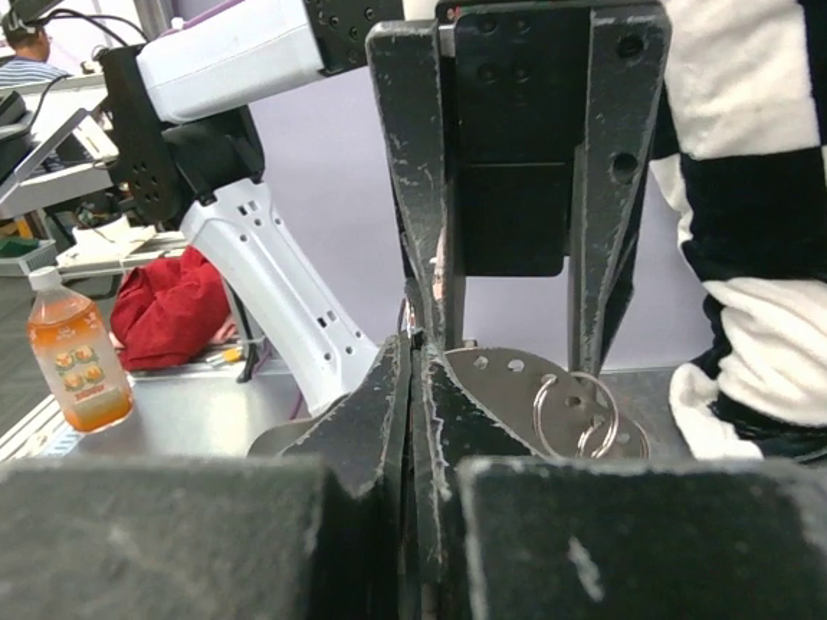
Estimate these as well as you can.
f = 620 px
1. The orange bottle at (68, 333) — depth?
28 in
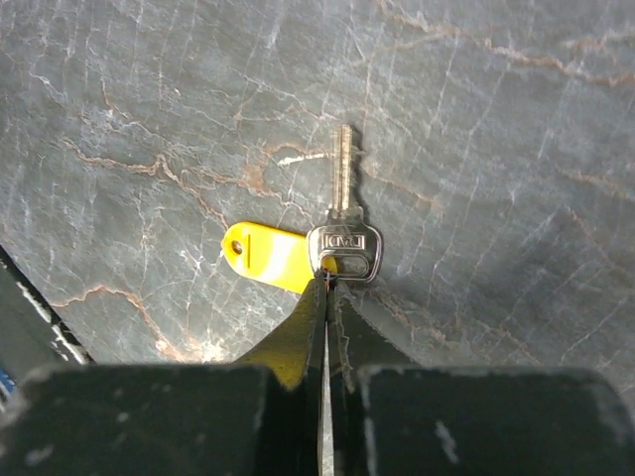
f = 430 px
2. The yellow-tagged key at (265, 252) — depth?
6 in
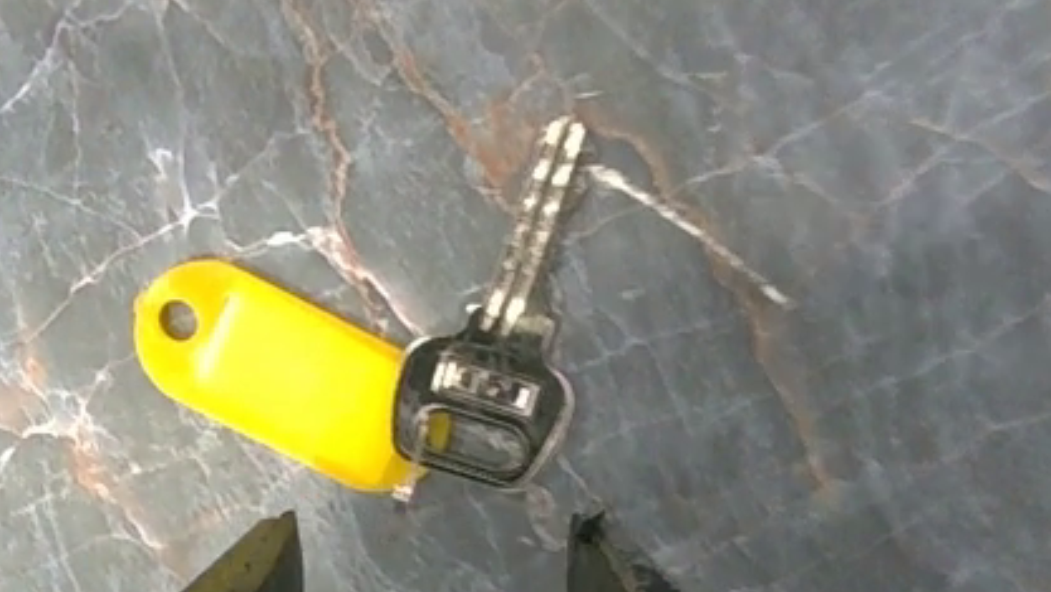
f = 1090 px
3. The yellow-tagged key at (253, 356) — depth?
6 in
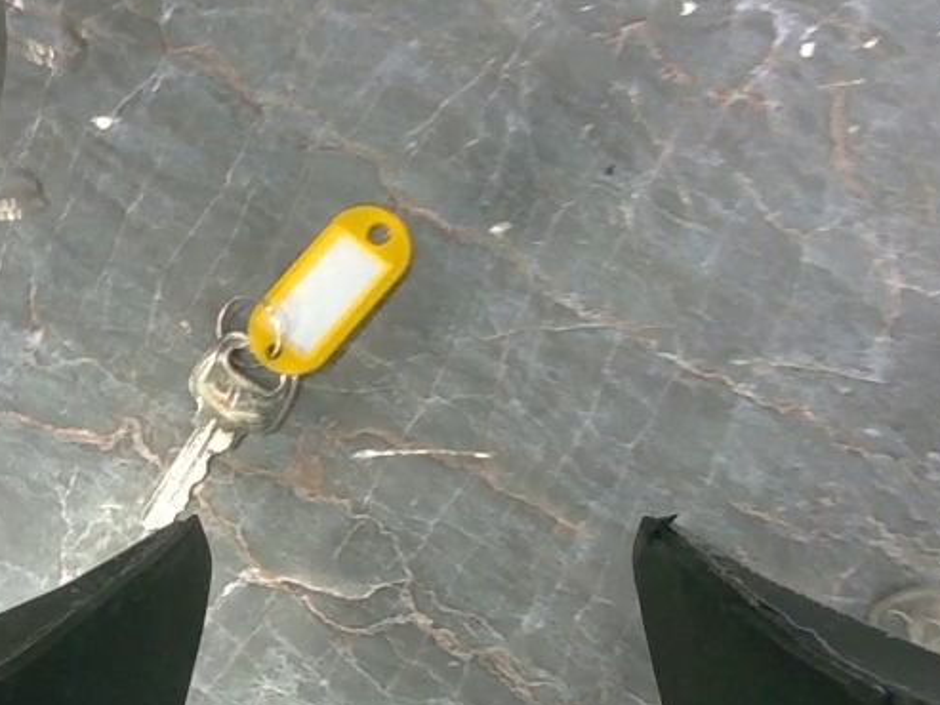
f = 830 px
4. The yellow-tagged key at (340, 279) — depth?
8 in
